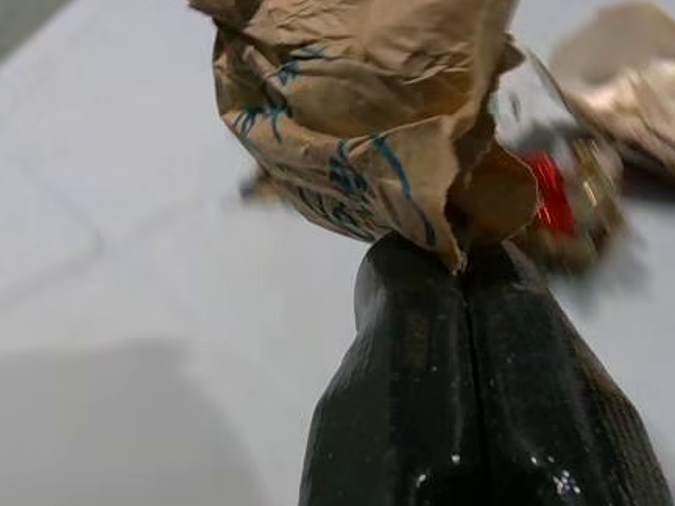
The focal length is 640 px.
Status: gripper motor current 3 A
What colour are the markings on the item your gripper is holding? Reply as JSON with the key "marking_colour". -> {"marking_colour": "blue"}
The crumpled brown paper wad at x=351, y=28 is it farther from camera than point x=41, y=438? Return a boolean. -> false
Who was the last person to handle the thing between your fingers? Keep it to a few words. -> Can't tell from a photo.
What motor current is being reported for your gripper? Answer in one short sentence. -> The gripper motor current is reported as 3 A.
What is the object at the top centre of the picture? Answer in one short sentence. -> It is a crumpled piece of brown paper.
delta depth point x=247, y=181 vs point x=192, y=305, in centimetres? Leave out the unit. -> 6.1
